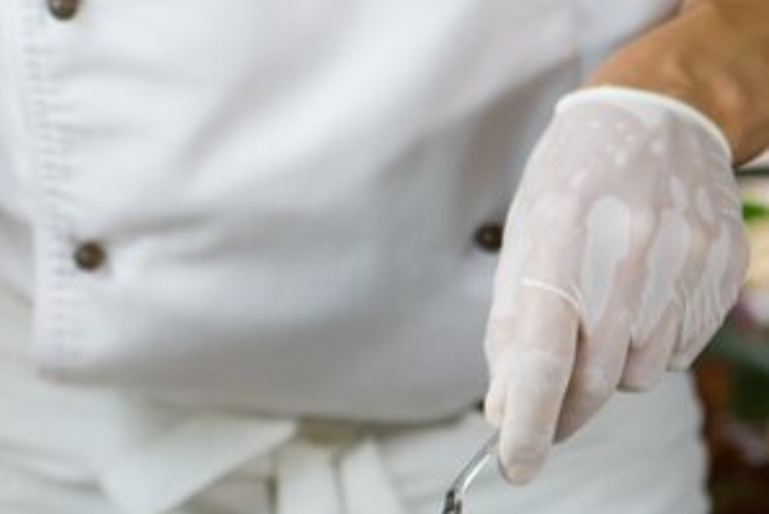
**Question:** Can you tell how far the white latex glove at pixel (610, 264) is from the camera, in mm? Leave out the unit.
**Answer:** 1446

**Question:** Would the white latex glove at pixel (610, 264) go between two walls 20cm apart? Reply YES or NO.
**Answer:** YES

